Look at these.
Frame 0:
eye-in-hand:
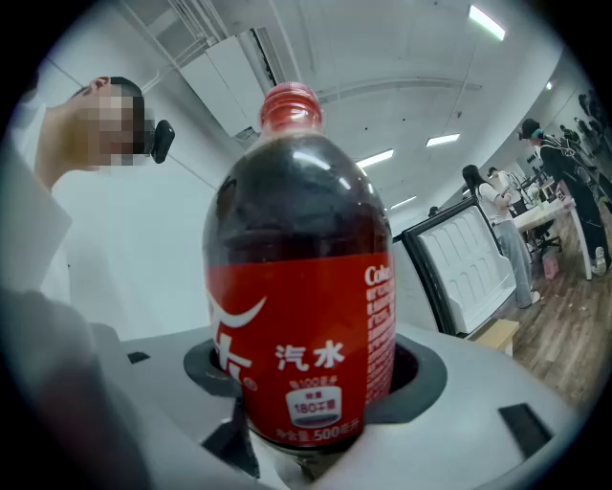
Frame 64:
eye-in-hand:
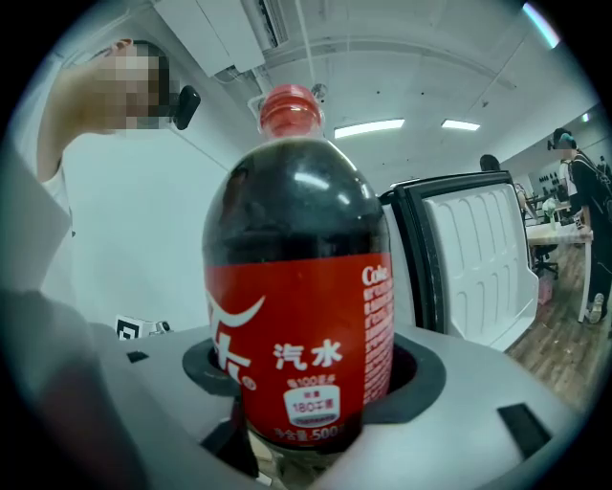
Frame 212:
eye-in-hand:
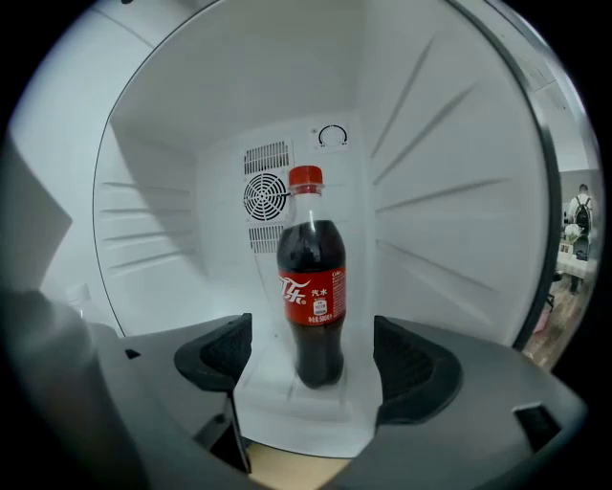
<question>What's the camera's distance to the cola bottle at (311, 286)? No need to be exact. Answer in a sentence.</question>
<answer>That's 0.1 meters.</answer>
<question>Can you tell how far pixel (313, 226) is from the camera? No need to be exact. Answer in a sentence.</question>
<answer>I'd say 0.1 meters.</answer>
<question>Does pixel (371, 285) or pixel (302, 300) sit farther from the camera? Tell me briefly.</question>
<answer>Probably pixel (371, 285).</answer>
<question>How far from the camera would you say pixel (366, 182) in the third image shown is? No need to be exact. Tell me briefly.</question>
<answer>Somewhere near 0.2 meters.</answer>
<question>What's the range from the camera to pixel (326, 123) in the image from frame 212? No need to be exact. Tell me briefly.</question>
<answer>Depth: 0.2 meters.</answer>
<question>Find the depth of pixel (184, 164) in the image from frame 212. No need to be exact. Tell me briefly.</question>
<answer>About 0.2 meters.</answer>
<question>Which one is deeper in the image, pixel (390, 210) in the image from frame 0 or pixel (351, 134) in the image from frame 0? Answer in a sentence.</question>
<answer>Pixel (390, 210) in the image from frame 0 is more distant.</answer>
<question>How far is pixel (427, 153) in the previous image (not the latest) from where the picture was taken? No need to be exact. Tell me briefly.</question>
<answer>Maybe 3.4 meters.</answer>
